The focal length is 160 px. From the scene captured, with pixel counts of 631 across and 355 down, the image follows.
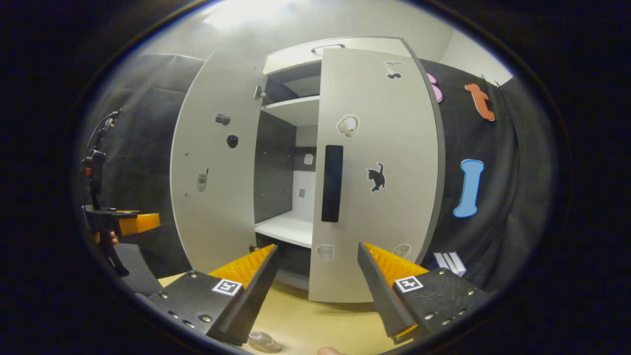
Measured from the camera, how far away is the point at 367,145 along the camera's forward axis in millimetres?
312

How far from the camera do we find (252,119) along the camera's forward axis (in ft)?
1.37

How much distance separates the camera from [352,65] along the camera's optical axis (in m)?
0.31

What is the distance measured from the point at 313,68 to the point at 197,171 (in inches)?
19.45

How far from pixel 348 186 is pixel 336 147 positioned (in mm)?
95

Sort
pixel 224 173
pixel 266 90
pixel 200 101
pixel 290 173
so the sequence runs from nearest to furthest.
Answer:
1. pixel 200 101
2. pixel 224 173
3. pixel 266 90
4. pixel 290 173

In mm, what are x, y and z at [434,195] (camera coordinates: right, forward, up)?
(246, 264, -32)

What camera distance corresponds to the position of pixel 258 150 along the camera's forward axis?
0.47 m

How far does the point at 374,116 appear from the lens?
0.30 m

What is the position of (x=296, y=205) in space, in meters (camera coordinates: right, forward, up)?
(-0.090, 0.705, -0.126)

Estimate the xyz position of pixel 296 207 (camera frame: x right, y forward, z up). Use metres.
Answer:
(-0.091, 0.706, -0.134)

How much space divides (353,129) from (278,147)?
33.0cm

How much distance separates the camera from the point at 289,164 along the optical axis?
65.4 centimetres

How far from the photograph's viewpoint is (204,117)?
0.870ft

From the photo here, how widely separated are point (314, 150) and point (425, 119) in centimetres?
46.1

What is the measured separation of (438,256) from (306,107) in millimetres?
736

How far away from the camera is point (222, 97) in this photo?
0.29 m

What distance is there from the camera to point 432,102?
247 mm

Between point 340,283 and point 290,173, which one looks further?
point 290,173

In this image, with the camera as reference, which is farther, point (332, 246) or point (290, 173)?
point (290, 173)

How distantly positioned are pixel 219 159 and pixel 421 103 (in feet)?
1.62

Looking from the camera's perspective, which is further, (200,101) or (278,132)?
(278,132)

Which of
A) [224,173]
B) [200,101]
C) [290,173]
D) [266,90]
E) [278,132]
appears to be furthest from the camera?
[290,173]
